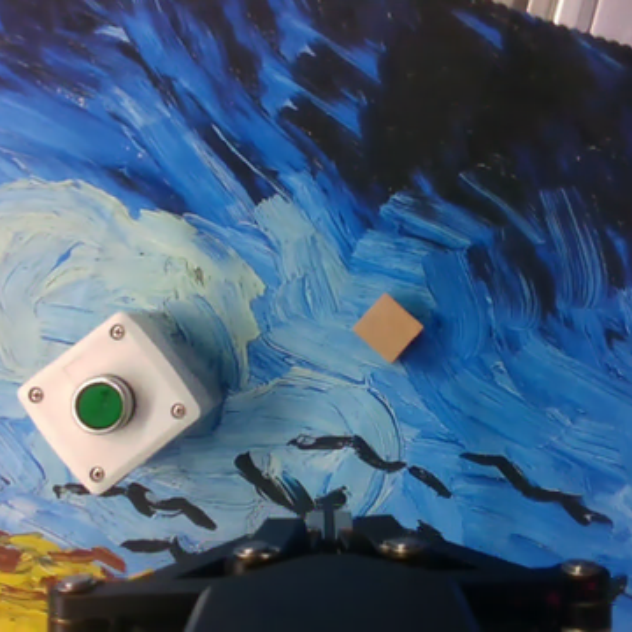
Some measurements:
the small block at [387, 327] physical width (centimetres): 2.9
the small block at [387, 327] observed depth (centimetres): 45.2
